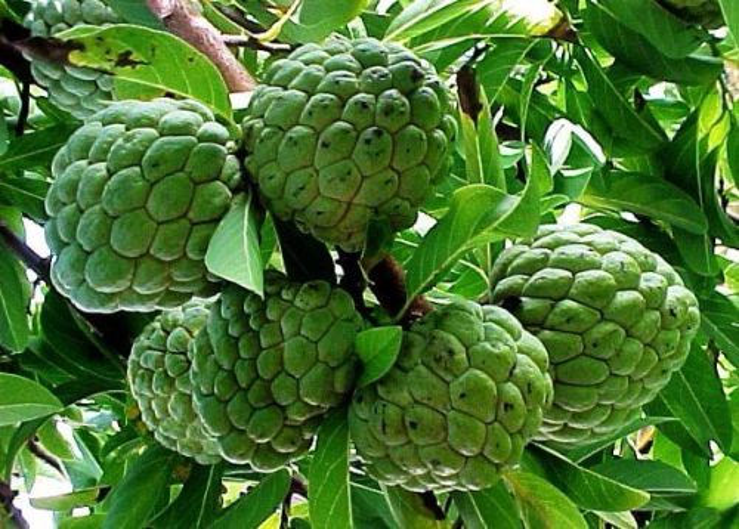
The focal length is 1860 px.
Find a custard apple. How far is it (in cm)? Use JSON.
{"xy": [597, 322], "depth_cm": 71.1}
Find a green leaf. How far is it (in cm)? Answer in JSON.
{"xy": [150, 64], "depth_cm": 71.4}
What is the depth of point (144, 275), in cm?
68.0
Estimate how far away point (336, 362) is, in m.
0.682
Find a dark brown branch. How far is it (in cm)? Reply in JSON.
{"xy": [395, 291], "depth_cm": 71.9}
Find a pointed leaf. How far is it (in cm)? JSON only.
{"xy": [238, 247], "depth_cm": 65.1}
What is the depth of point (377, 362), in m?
0.669
